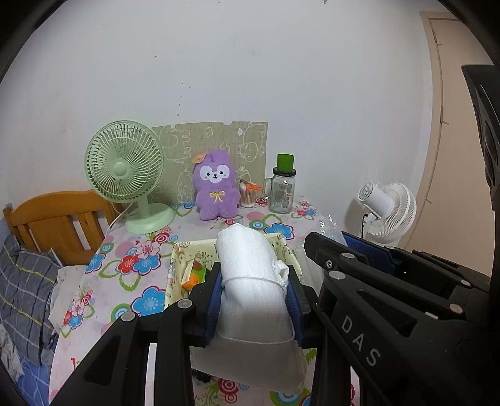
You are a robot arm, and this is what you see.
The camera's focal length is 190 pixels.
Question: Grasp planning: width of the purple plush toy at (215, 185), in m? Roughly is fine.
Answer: 0.13 metres

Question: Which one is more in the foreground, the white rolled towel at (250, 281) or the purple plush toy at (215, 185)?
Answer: The white rolled towel

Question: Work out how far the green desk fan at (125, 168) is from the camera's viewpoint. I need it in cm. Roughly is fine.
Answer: 36 centimetres

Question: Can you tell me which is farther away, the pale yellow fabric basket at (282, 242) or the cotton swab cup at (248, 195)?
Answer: The cotton swab cup

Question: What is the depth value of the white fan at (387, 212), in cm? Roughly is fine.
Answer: 67 centimetres

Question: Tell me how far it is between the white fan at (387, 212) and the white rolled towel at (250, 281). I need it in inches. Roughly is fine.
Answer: 32 inches

